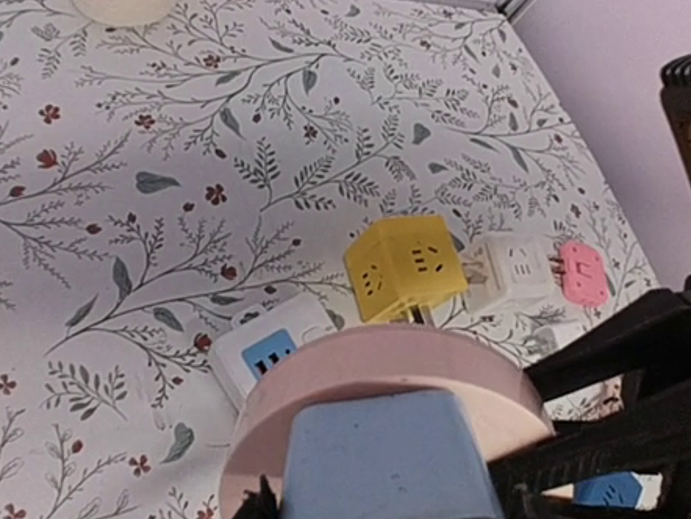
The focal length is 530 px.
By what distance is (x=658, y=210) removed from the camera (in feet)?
2.007

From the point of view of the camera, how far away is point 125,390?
0.977ft

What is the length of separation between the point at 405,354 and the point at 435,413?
0.069 feet

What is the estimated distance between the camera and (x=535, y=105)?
0.615 meters

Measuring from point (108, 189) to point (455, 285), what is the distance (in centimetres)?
24.9

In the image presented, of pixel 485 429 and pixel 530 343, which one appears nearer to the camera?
pixel 485 429

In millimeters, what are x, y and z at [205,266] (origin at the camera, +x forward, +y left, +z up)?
(353, 95, -5)

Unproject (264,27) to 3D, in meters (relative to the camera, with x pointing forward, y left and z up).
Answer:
(0.470, 0.079, 0.219)

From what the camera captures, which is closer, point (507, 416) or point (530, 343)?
point (507, 416)

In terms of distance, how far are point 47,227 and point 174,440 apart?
0.158 metres

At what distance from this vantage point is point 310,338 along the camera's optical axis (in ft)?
1.087

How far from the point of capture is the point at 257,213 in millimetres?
387

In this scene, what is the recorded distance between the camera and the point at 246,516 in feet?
0.271

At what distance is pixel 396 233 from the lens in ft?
1.175

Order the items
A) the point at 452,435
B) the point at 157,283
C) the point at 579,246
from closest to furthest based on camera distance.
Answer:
the point at 452,435, the point at 157,283, the point at 579,246

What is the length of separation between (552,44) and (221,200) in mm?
577

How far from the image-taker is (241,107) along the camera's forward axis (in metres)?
0.420

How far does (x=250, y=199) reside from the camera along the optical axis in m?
0.389

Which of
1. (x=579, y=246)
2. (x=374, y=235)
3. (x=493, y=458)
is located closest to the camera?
(x=493, y=458)

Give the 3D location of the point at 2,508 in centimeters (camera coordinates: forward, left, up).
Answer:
(23.7, 19.6, -13.9)

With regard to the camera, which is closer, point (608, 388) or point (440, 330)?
point (440, 330)

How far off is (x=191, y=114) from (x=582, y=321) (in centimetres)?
40.8
